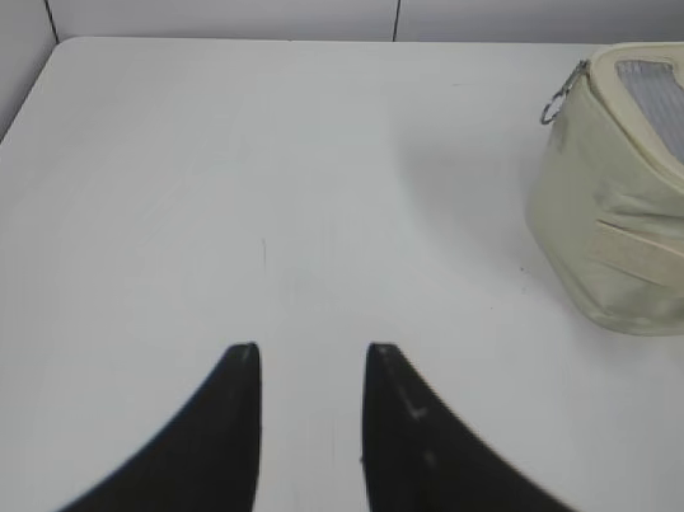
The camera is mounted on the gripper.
The approach depth from the fingertips to the bag at (623,211) is about 9.6 in.
To grasp the bag at (623,211), the jaws have to slide right.
